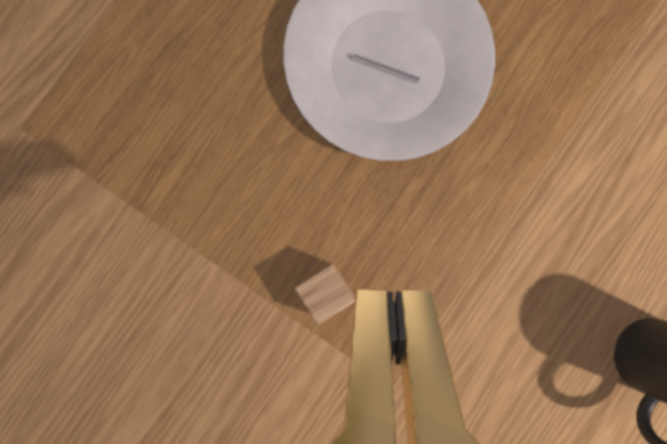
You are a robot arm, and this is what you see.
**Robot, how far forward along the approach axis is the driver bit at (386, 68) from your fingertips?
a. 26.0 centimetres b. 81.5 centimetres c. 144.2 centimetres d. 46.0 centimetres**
a.

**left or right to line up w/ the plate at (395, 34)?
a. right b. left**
a.

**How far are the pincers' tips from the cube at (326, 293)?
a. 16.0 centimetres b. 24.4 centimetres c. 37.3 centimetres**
a.

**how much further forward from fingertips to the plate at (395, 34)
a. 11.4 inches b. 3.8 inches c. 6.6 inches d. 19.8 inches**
a.

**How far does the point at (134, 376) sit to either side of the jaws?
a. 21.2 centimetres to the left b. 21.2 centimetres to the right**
a.

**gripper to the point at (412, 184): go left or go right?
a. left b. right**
b.

